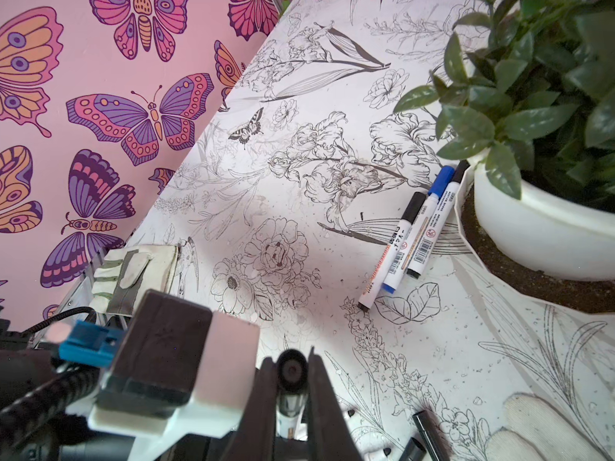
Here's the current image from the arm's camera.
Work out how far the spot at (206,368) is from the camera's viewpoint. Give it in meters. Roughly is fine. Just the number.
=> 0.08
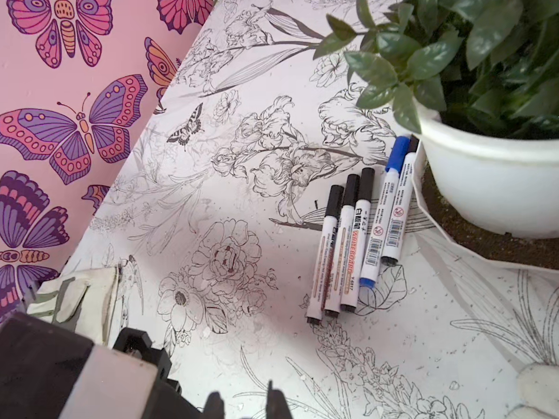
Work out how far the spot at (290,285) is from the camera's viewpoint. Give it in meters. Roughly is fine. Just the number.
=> 0.34
